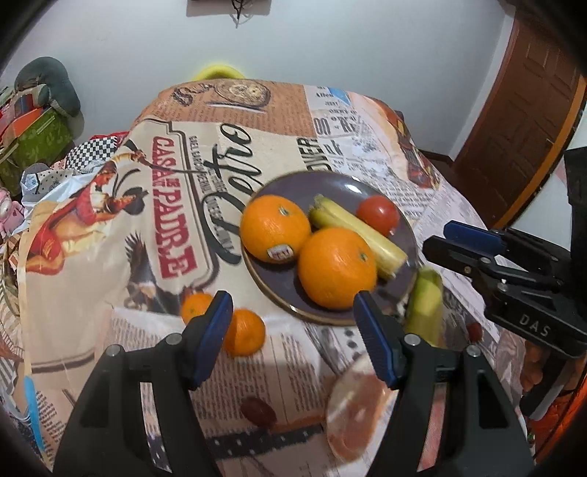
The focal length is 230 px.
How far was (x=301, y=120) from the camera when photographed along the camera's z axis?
0.430m

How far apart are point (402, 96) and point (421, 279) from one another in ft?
5.188

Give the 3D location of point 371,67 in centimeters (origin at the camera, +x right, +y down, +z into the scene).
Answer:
(47.1, -103.7, 103.2)

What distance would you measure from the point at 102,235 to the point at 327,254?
8.76 inches

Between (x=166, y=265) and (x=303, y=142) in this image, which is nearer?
(x=166, y=265)

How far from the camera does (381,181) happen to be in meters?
0.344

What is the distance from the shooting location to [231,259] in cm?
20.4

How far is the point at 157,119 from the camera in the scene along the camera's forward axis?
30.4cm

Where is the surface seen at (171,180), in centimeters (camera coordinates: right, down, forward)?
(-16.1, -7.4, 25.8)

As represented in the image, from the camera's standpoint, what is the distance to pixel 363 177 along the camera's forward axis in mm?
348

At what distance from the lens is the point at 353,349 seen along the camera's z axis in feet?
0.562

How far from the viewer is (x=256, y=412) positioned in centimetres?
11.9

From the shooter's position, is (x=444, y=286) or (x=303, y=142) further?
(x=303, y=142)

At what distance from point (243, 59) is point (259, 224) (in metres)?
1.176

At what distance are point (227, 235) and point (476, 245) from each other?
229 mm

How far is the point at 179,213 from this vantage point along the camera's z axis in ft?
0.752

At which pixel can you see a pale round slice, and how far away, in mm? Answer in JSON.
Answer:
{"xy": [354, 411], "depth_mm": 120}

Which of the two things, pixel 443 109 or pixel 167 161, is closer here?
pixel 167 161
